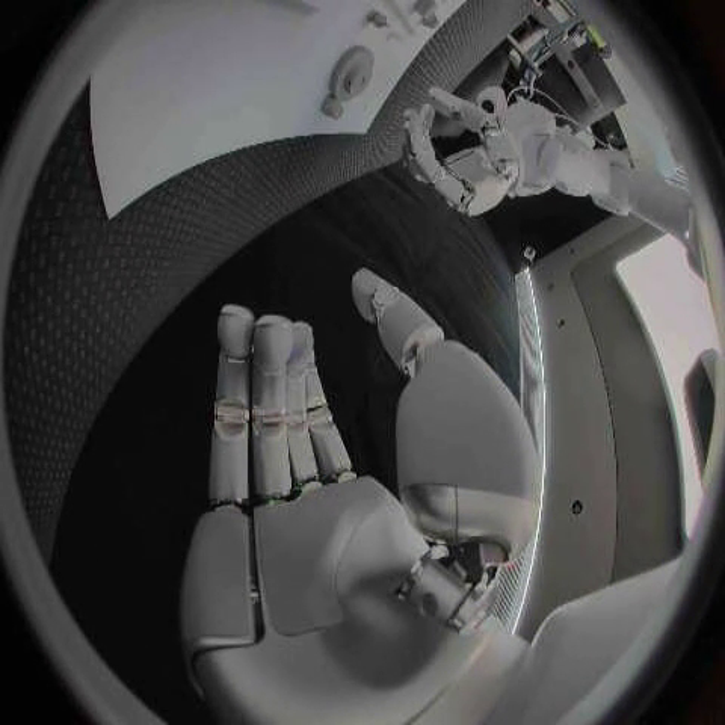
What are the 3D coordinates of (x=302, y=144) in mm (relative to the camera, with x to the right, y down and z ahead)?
(-69, -224, 200)

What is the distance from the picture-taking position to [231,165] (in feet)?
0.452

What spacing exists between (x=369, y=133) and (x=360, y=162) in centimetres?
9.1

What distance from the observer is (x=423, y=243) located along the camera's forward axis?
1.274m

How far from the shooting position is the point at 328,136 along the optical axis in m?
0.227

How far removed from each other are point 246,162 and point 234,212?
0.056 meters

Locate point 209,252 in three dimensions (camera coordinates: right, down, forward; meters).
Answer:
(-0.180, -0.106, 0.197)

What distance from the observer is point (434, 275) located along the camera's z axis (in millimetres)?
1253

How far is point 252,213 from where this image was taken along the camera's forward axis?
0.226 metres

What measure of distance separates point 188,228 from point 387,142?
50.5 cm

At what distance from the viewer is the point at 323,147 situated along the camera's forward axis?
241 millimetres

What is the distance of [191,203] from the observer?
126mm

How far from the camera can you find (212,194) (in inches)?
5.58

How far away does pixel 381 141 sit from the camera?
1.236ft

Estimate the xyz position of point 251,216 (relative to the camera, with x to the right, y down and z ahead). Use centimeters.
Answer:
(-14.2, -15.7, 22.8)
